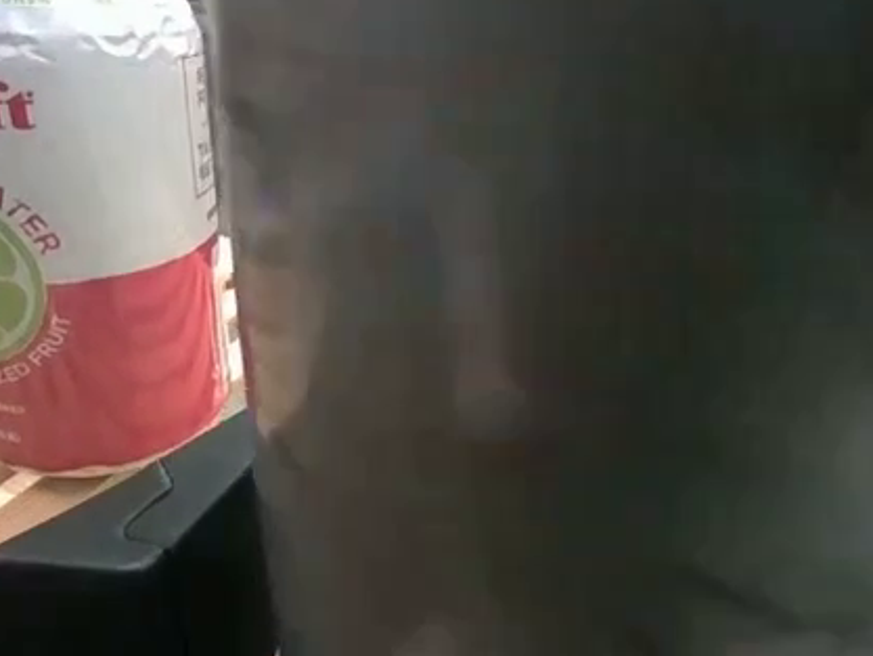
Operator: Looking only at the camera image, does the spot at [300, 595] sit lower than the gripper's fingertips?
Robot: yes
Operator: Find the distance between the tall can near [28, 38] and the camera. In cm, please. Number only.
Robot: 12.4
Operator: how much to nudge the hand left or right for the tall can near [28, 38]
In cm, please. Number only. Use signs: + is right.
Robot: -8.9
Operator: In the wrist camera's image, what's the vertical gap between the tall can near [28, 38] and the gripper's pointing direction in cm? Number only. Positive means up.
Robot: 5.6
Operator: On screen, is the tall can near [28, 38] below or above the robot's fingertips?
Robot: above
